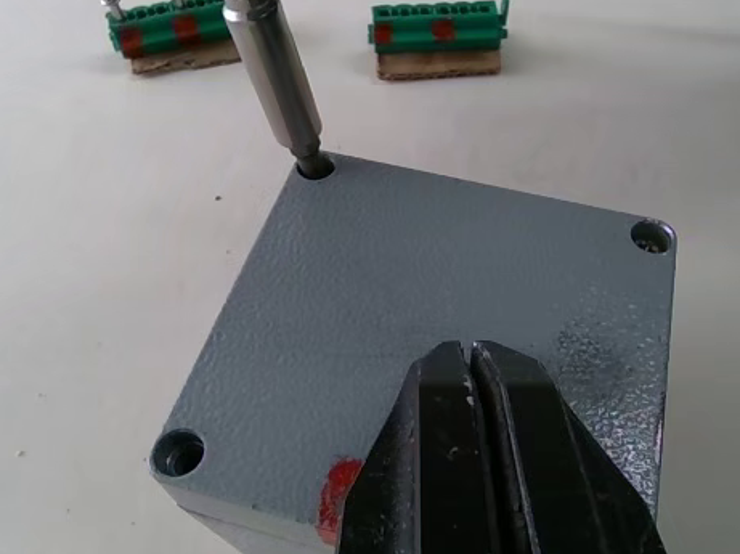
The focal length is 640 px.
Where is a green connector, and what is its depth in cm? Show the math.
Pixel: (472, 26)
Opposite edges: (369, 28), (504, 22)
Apparent span = √((504 - 369)² + (28 - 22)²) = 135 px
Physical span ≈ 4.8 cm
Distance = focal length × physical span / apparent span = 640 × 4.8 / 135 = 22.8 cm
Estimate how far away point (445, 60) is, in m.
0.23
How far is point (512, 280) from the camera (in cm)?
11.8
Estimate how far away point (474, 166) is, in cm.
21.2
